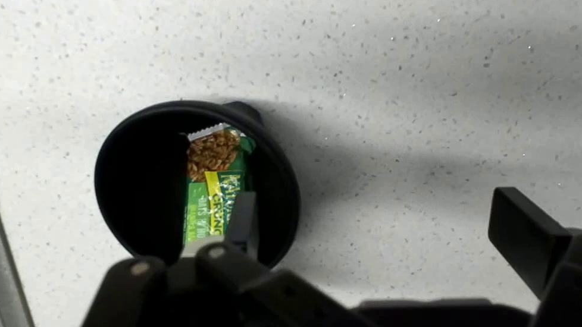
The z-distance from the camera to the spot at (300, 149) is 12.0 in.
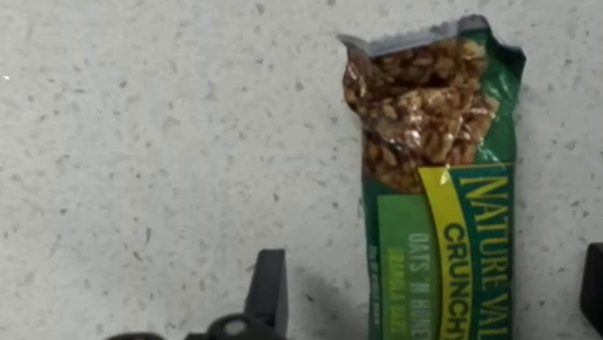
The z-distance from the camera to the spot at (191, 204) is 7.4 in.
